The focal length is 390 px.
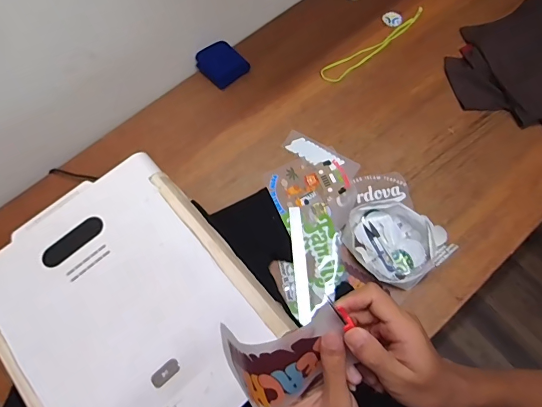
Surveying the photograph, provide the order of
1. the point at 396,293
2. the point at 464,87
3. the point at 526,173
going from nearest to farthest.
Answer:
the point at 396,293 → the point at 526,173 → the point at 464,87

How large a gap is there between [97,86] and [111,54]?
8.7 cm

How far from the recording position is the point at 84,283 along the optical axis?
70.3 centimetres

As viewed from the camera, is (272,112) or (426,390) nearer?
(426,390)

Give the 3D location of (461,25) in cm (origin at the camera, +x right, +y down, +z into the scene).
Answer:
(54.0, -50.5, 106.4)

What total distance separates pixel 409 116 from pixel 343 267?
43.3cm

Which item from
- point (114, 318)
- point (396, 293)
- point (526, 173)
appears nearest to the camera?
point (114, 318)

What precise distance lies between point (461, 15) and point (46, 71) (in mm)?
1105

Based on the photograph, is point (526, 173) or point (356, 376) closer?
point (356, 376)

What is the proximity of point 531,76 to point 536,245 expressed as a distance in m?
0.824

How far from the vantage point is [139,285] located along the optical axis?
2.309ft

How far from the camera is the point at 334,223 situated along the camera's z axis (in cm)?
87.6

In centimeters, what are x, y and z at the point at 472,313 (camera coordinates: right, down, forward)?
(81.7, 44.4, 151.9)

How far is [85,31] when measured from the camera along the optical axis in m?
0.927

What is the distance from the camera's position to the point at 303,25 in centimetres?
110.6

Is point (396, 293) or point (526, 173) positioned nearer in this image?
point (396, 293)

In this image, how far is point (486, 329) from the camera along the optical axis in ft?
4.910

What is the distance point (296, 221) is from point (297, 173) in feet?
0.417

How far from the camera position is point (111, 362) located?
644mm

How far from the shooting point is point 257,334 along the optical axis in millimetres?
650

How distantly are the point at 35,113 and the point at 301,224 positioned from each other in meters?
0.690

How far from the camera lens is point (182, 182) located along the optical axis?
3.146 ft

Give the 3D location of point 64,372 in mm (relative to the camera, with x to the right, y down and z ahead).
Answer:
(-329, 270, 638)
